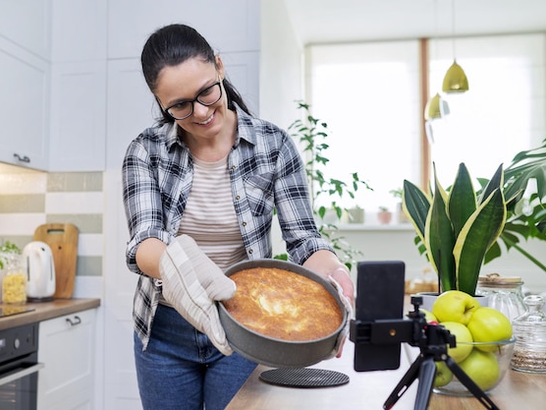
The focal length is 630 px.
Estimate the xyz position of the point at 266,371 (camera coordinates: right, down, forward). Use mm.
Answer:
(-12, 314, 1187)

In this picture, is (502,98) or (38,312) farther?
(502,98)

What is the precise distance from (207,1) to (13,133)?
1.08 meters

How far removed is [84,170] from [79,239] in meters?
0.34

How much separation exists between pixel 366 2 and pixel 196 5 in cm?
204

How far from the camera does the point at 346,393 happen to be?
1030 millimetres

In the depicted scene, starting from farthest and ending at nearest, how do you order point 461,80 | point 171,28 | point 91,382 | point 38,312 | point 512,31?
point 512,31 → point 461,80 → point 91,382 → point 38,312 → point 171,28

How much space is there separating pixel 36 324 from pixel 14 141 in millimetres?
857

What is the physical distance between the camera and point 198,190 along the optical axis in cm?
147

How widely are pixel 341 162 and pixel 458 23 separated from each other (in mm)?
1483

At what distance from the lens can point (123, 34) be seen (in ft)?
9.92

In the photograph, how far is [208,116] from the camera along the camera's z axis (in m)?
1.33

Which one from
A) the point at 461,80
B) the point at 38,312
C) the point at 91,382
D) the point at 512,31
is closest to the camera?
the point at 38,312

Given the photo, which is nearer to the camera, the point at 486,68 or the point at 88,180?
the point at 88,180

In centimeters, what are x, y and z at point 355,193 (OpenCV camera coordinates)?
(73, -10, 555)

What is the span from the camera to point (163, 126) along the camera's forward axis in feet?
4.96

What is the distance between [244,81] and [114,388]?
1.57 meters

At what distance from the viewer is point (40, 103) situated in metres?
3.02

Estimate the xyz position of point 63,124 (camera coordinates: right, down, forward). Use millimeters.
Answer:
(-1035, -398, 3084)

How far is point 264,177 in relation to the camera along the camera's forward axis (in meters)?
1.48

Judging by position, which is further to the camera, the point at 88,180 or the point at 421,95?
the point at 421,95

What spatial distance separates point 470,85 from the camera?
5418 millimetres

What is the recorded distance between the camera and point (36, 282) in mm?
2843
